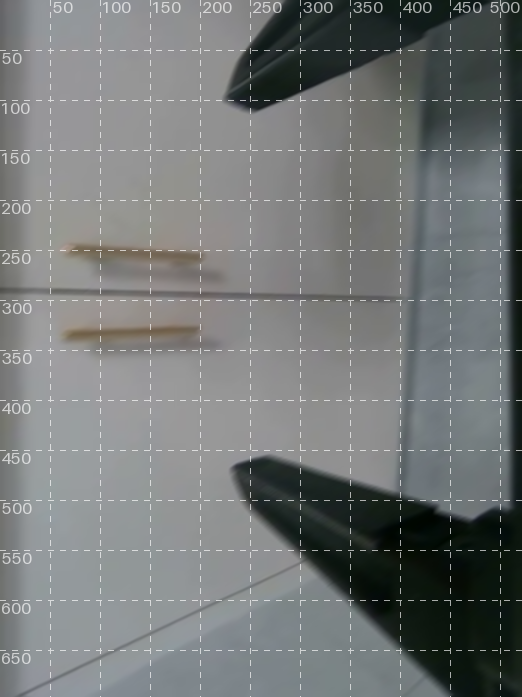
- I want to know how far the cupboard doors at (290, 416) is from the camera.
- 669 mm
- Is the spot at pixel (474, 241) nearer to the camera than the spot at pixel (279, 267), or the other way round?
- the spot at pixel (279, 267)
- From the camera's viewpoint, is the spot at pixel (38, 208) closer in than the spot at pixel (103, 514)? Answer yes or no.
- yes
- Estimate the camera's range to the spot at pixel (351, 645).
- 616 mm
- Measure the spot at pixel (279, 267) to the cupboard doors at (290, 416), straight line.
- 206 mm
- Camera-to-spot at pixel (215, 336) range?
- 569 mm
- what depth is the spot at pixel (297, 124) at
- 614 mm
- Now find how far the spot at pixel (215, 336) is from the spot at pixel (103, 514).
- 225 mm
